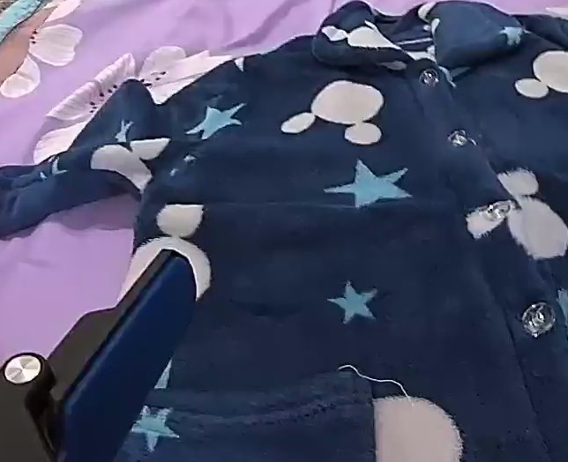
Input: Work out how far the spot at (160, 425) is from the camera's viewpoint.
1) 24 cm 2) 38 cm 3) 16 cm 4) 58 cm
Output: 1)
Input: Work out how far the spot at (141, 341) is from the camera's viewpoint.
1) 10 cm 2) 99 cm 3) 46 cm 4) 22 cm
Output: 1)
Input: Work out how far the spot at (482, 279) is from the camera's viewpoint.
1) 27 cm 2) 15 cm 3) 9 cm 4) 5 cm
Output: 1)
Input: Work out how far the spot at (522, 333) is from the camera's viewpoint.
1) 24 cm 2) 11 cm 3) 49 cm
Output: 1)
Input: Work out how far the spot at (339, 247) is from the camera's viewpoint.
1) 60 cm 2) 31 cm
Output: 2)
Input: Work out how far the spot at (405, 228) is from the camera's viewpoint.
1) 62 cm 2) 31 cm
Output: 2)
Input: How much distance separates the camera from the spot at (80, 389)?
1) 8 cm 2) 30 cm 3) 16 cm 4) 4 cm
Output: 1)
